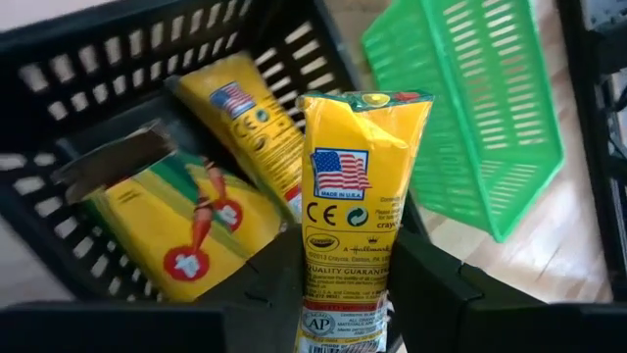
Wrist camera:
> Suppose the green tray at (454, 48) and a cup placed at the exact middle of the image trade positions. Which way does the cup travel, left or right?
right
> With one ping from a sonar on the camera, would it pick up the echo off the small printed flag at (340, 171) before the one off the yellow packet at (225, 88)?
yes
> To bring the yellow packet at (225, 88) toward the small printed flag at (340, 171), should the gripper drag it rightward in the image?
yes
> Would `dist(the small printed flag at (340, 171)) > dist(the yellow packet at (225, 88))` evaluate to true, with dist measured from the camera?
no
> Compared with the yellow packet at (225, 88), does the small printed flag at (340, 171) have more room between it and the photo's bottom edge?
no
> A point one quarter of the way from the small printed flag at (340, 171) toward the yellow packet at (225, 88) lies on which side of the small printed flag at (340, 171), right or left?
left
